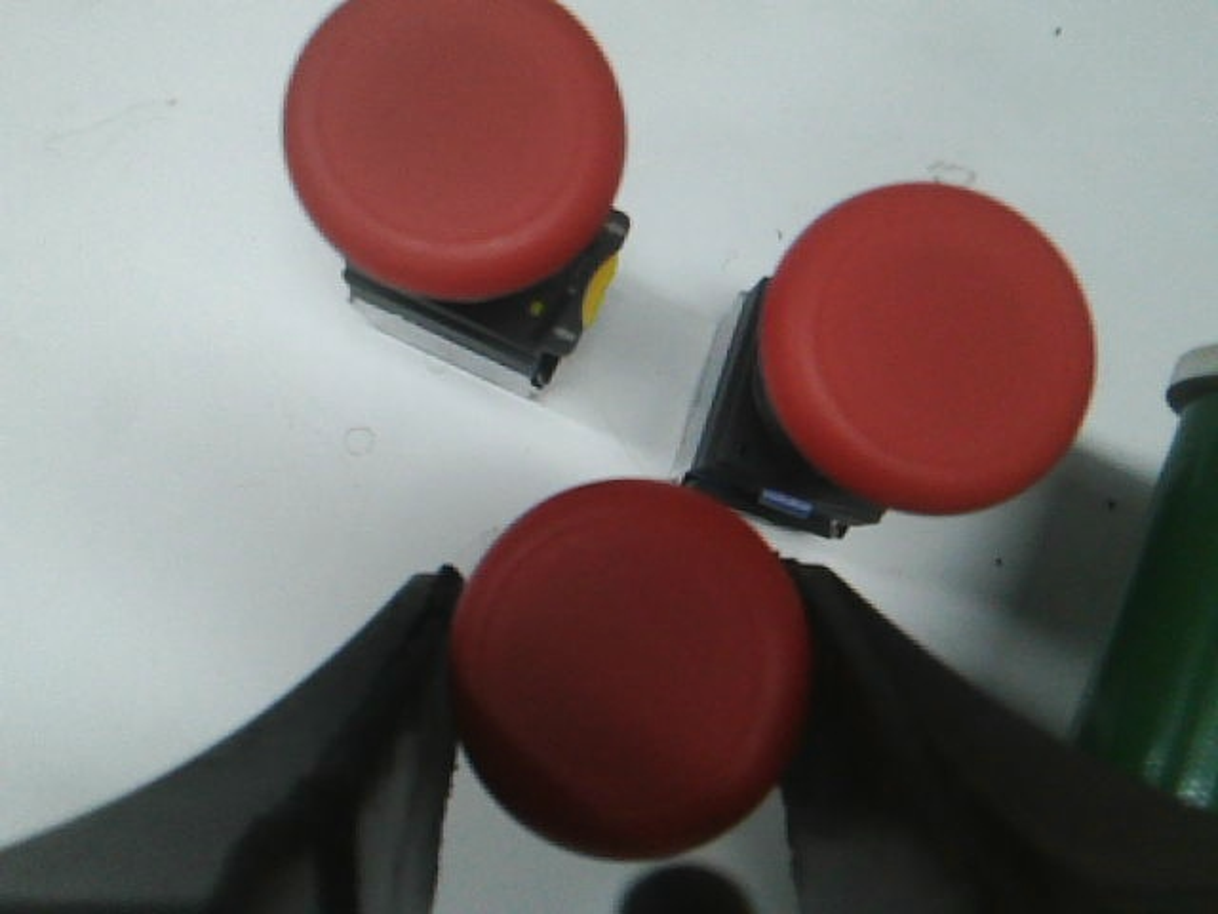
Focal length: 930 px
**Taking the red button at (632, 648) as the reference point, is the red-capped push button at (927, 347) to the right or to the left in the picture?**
right

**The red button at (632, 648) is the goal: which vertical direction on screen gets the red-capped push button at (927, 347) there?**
down

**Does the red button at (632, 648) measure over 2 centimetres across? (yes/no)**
Yes.

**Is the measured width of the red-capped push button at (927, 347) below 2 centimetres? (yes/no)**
No.

